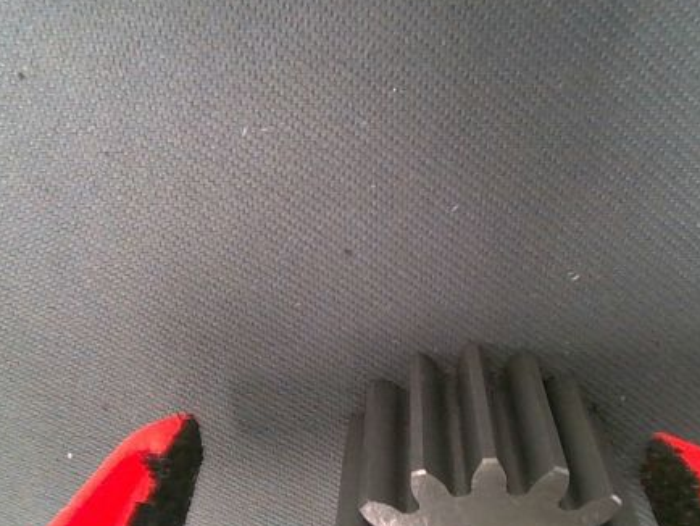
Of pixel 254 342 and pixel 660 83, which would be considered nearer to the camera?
pixel 660 83

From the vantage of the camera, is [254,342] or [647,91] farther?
[254,342]

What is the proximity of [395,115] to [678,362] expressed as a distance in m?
0.057

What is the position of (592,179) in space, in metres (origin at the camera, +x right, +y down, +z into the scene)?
(0.031, -0.011, 0.081)

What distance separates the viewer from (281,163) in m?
0.083

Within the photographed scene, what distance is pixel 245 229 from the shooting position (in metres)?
0.088

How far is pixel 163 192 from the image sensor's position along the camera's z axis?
0.283 ft

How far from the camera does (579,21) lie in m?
0.073

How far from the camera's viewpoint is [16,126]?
0.084 metres

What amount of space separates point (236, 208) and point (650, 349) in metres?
0.064

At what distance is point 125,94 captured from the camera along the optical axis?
3.17 inches

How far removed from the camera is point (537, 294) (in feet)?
0.292

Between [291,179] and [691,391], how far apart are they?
6.9 cm

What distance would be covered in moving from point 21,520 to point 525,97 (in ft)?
0.389

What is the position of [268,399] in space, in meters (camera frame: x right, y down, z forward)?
(-0.013, 0.022, 0.101)

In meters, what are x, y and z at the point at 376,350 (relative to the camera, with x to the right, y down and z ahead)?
(0.004, 0.013, 0.095)

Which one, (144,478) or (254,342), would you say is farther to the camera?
(254,342)

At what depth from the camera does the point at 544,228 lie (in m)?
0.084

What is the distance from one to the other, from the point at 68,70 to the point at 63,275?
30mm

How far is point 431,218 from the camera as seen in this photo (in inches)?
3.34
